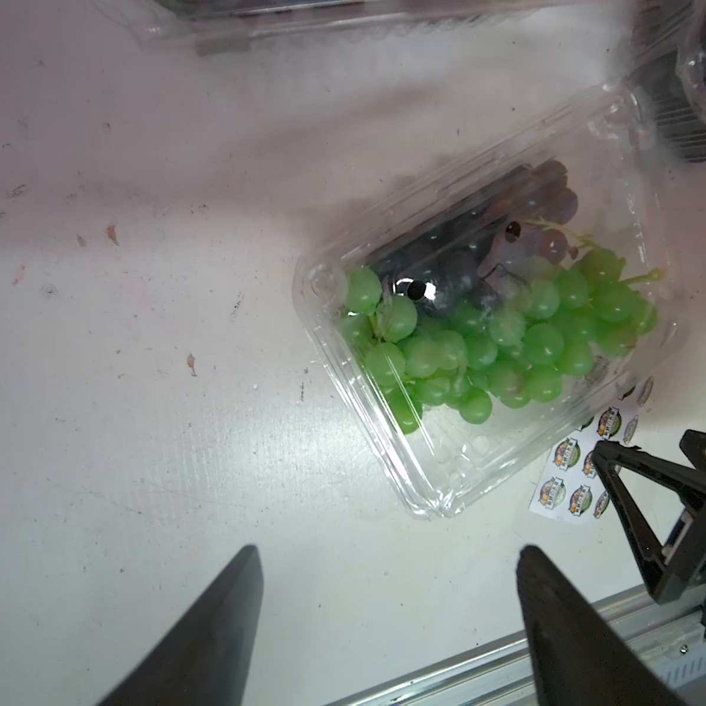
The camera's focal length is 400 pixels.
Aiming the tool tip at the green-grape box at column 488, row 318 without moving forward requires 48 millimeters to the right and 13 millimeters up.
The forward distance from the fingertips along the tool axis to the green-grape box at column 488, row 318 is 114 millimeters.
